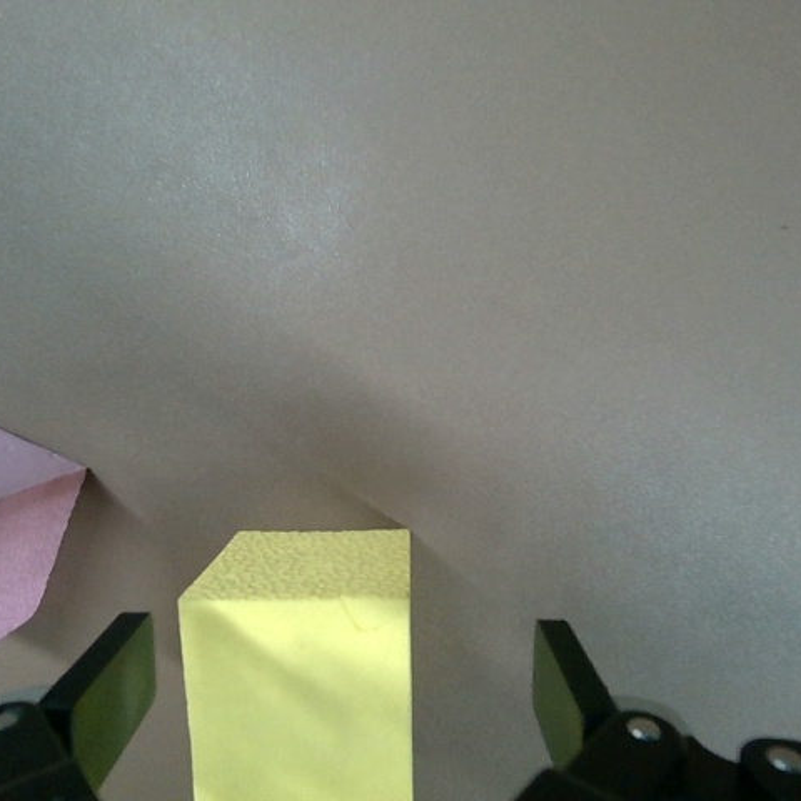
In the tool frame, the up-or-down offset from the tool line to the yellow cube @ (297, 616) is 0.3 in up.
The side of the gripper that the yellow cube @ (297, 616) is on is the left.
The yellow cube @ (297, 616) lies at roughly 6.5 in from the camera.
